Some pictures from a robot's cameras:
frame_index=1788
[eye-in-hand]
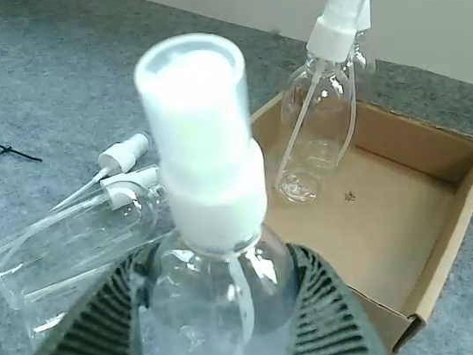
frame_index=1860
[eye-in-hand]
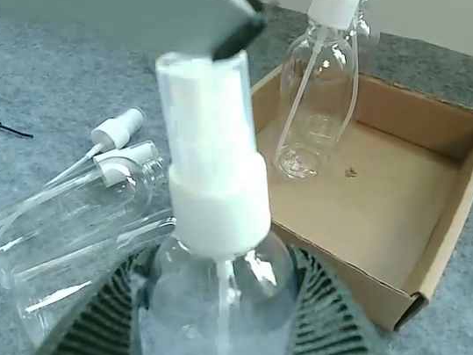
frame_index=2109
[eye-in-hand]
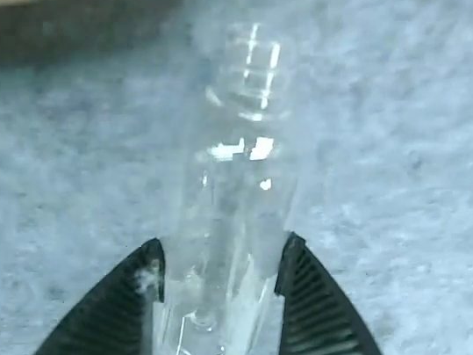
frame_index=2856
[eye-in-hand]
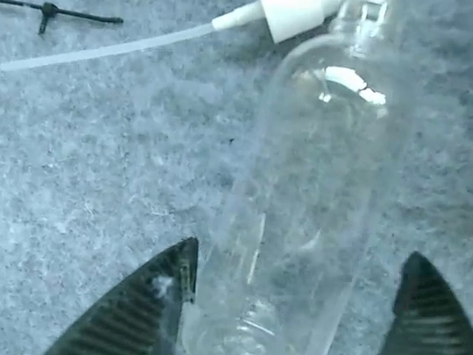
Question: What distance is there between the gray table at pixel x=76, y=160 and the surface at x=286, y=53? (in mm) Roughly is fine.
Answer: Looks like 92 mm.

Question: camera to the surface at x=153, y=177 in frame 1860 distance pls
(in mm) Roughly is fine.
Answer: The depth is 275 mm.

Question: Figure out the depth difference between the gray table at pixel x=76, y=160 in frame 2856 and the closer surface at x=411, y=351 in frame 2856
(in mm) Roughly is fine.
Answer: Estimated 79 mm.

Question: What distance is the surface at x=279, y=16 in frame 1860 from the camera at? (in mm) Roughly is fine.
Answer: It's about 450 mm away.

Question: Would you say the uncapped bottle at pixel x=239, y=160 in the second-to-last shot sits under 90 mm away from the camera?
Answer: No

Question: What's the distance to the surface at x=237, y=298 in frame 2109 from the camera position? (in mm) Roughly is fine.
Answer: 137 mm from the camera.

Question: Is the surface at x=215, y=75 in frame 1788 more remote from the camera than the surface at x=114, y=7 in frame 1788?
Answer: No

